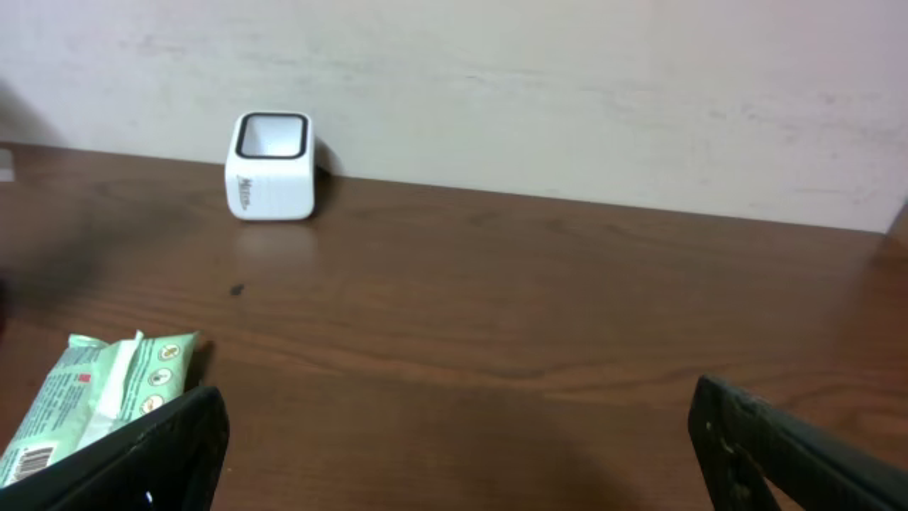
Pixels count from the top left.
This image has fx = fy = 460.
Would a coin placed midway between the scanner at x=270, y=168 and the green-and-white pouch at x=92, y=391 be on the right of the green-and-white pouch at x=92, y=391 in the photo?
yes
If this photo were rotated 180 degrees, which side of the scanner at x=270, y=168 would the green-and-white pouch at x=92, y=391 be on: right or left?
right
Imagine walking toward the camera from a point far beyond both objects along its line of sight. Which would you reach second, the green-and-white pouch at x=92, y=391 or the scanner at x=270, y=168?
the green-and-white pouch
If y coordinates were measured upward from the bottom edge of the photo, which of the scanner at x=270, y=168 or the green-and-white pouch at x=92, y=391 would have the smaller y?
the green-and-white pouch
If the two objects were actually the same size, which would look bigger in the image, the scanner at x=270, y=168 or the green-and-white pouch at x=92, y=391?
the green-and-white pouch
